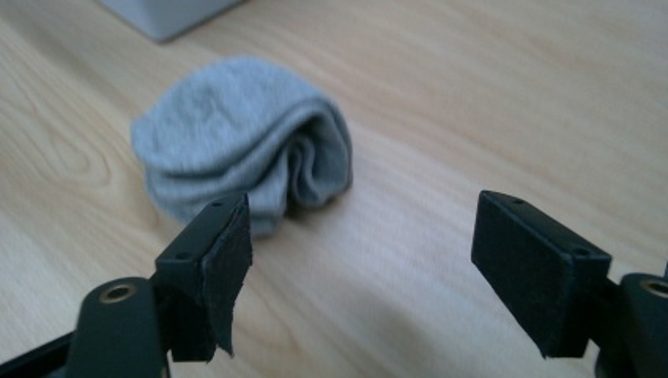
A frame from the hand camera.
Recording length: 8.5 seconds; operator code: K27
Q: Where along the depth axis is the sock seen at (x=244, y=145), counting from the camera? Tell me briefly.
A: Estimated at 12.1 cm.
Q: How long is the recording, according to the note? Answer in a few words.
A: 8.5 seconds
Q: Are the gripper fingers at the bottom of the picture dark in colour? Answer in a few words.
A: Yes, they are black.
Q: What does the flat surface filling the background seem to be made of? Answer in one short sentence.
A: It seems to be made of light wood or a wood-look laminate.
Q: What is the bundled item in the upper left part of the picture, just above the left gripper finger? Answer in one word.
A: Sock
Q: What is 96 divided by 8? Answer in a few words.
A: It is 12.
